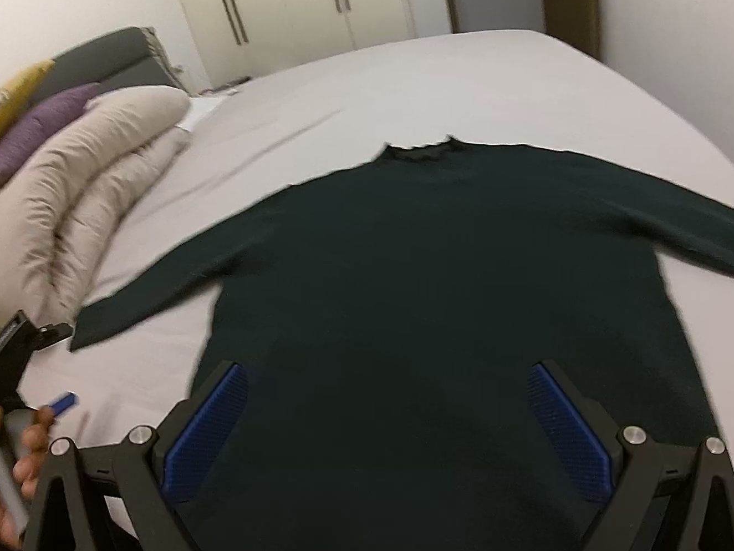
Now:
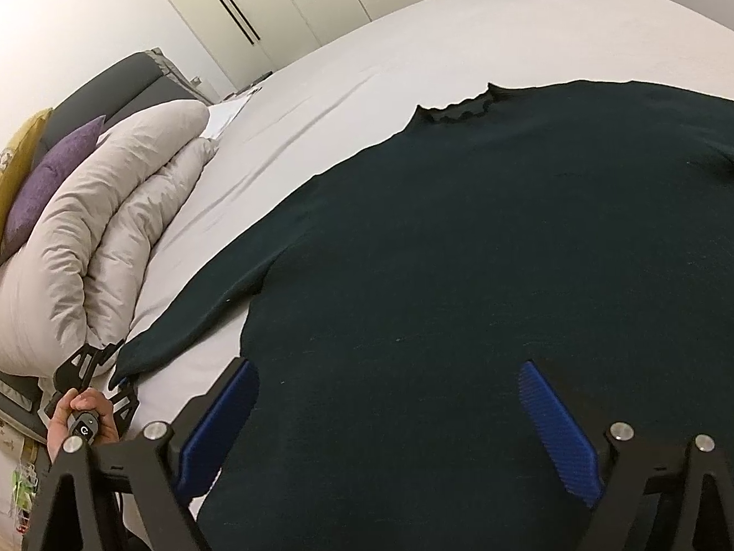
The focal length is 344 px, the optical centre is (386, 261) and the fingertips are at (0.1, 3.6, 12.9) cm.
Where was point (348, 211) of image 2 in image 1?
[317, 219]
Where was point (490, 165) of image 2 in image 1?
[437, 201]
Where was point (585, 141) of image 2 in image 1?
[514, 193]
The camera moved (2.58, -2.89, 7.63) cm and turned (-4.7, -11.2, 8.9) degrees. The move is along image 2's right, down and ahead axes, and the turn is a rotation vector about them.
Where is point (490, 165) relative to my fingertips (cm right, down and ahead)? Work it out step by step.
Same point in image 1: (437, 201)
Lens distortion: too large to triangulate
Depth ≈ 28.9 cm
Right of the camera ≈ 9.4 cm
Down from the camera ≈ -8.6 cm
From the fingertips = (right, down, depth) - fingertips = (9.4, -8.6, 28.9) - (0.1, 3.6, 12.9) = (9.3, -12.2, 16.0) cm
Would closing now pinch that exact spot? no
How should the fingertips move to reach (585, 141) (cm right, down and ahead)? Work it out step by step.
Same point in image 1: (514, 193)
Lens distortion: too large to triangulate
Depth ≈ 24.3 cm
Right of the camera ≈ 16.9 cm
Down from the camera ≈ -10.2 cm
From the fingertips = (right, down, depth) - fingertips = (16.9, -10.2, 24.3) - (0.1, 3.6, 12.9) = (16.8, -13.8, 11.4) cm
Would closing now pinch that exact spot? no
